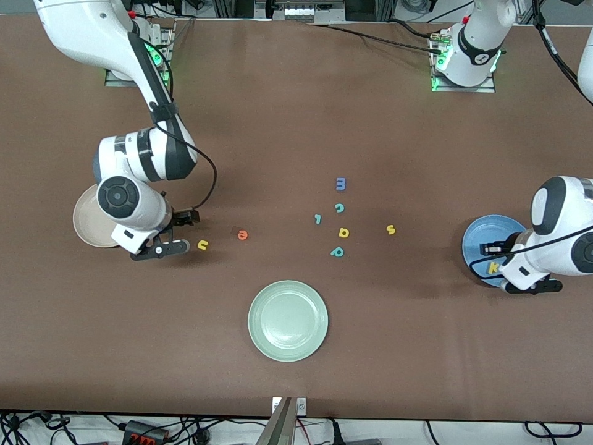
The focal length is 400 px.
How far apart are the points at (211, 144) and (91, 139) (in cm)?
36.1
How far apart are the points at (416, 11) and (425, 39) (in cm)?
110.1
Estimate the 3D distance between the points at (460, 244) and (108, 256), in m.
0.951
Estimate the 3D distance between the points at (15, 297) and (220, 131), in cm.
70.6
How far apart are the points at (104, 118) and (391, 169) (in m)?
0.879
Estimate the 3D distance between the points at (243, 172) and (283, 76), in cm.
34.6
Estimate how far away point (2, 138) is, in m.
1.203
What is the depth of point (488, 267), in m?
1.066
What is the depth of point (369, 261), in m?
1.084
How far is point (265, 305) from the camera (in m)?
1.039
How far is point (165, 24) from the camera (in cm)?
134.1
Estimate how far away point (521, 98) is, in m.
1.251
